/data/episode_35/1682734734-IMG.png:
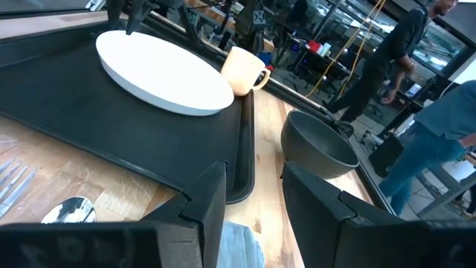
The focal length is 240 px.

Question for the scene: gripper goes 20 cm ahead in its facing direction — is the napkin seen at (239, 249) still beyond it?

no

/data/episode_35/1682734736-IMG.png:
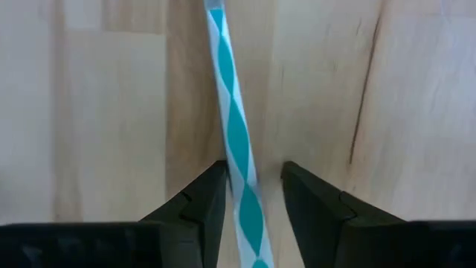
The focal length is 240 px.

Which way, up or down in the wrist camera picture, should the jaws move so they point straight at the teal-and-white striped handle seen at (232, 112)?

Move the hand up.

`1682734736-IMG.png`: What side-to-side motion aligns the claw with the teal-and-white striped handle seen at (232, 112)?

Maybe 1.2 cm to the left.

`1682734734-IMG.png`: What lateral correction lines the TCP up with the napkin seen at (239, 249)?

0.7 cm to the left to line up with the napkin seen at (239, 249).

